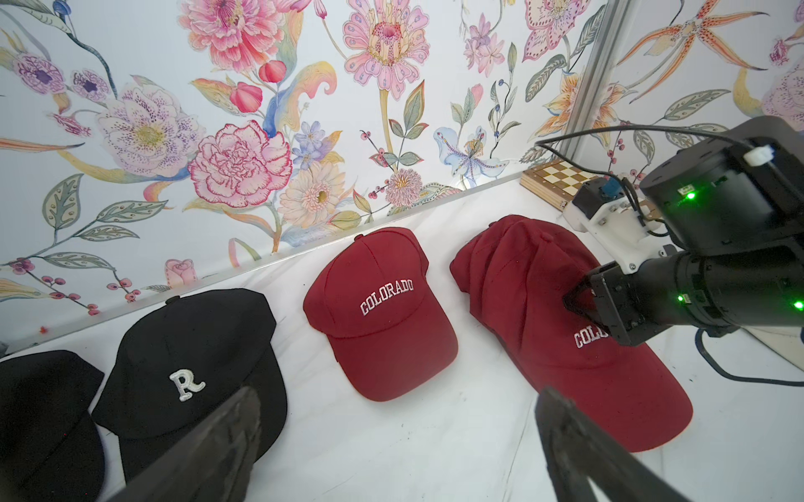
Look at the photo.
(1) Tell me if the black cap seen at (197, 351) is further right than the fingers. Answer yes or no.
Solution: no
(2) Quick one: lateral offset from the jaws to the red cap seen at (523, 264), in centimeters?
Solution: right 16.3 cm
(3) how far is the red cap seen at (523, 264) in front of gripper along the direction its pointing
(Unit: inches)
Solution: 10.0 in
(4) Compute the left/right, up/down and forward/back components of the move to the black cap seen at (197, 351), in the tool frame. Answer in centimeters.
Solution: left 22.5 cm, down 15.4 cm and forward 16.8 cm
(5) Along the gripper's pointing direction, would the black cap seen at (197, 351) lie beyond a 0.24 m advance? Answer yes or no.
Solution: no
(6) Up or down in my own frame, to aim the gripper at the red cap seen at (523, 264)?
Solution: down
